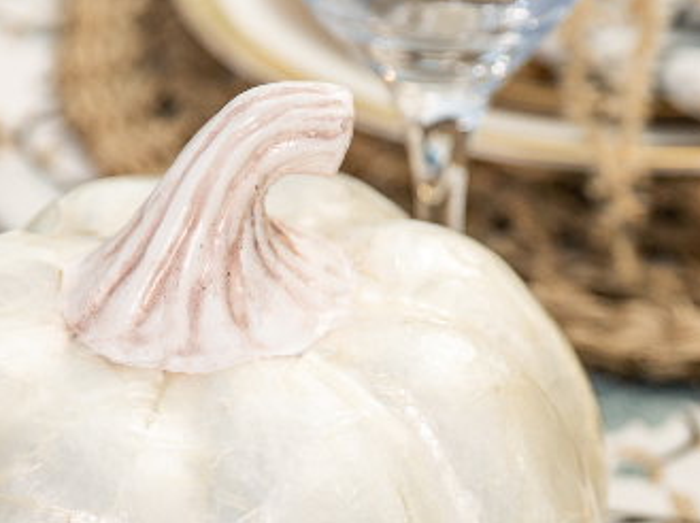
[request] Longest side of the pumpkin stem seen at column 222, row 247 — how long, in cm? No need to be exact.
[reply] 8
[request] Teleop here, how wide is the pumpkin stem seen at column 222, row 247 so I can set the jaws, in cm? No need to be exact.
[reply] 5
